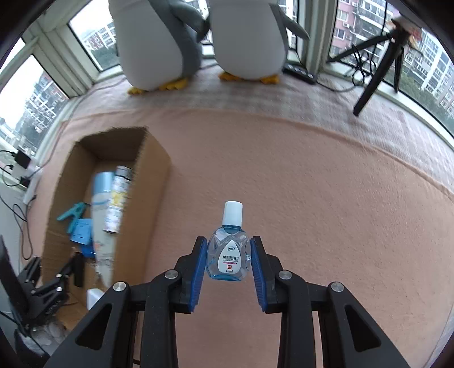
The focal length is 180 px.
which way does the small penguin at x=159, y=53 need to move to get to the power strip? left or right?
right
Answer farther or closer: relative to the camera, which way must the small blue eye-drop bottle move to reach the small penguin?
farther
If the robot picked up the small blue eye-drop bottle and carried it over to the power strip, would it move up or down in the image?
up
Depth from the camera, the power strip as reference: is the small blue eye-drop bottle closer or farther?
closer
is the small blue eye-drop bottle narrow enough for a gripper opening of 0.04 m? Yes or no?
yes
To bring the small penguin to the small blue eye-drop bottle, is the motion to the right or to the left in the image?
right
